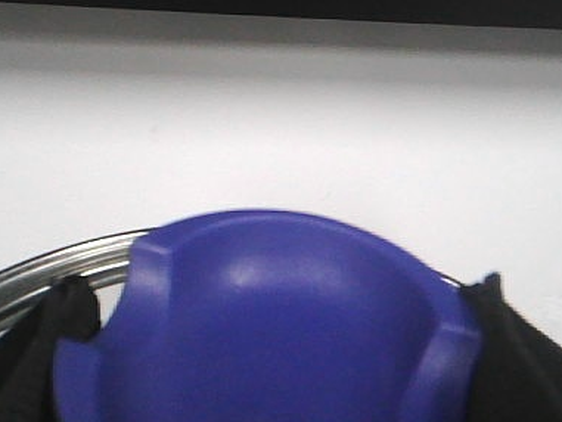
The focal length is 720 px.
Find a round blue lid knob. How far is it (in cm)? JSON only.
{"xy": [279, 360], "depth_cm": 11.2}
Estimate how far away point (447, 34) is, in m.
0.409
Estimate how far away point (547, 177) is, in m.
0.447
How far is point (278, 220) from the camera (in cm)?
12.2
